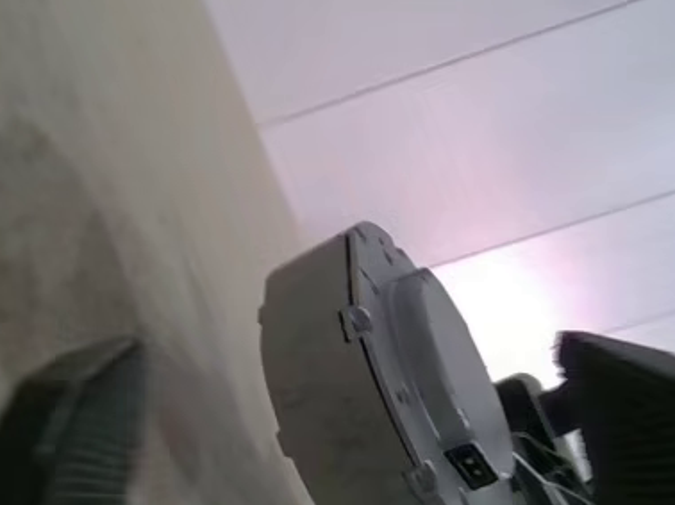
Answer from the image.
distance camera to point (434, 298):
0.195 metres
point (366, 197) distance to camera:
0.915 metres
point (415, 397) camera depth:
0.166 metres
depth reading for point (247, 29):
0.721 metres
dist point (247, 29) to point (643, 61):
0.463 metres
